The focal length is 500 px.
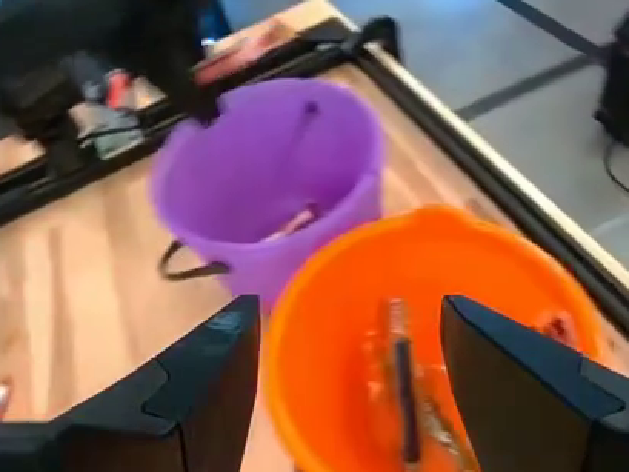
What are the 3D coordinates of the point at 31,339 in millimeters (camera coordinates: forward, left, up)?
(483, 275, -100)

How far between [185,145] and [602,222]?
1317 mm

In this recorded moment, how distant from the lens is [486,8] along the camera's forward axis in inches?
83.27

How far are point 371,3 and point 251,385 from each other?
8.358 feet

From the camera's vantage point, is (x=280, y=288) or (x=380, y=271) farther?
(x=280, y=288)

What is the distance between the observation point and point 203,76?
0.302 meters

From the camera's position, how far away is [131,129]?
618 mm

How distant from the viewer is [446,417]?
0.346 meters

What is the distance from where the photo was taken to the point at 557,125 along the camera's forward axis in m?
1.618

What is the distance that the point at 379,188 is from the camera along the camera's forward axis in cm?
34.7

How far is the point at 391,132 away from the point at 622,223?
1111mm

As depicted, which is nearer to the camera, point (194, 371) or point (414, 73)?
point (194, 371)

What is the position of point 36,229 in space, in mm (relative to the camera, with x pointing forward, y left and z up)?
(581, 325, 7)

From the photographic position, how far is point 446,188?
0.479 m

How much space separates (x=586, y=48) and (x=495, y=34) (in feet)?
1.137

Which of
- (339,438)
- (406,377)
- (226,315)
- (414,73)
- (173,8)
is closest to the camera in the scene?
(226,315)

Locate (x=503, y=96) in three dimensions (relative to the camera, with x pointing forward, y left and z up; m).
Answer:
(1.762, -0.669, 0.495)

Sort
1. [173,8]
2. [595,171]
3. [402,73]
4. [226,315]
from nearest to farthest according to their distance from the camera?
[226,315]
[173,8]
[402,73]
[595,171]

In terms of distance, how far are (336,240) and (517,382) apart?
0.743ft

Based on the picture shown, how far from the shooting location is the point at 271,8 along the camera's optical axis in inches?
100.68

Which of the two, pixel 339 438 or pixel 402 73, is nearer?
pixel 339 438

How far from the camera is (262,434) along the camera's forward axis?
37.6 cm

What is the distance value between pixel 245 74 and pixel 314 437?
516 millimetres
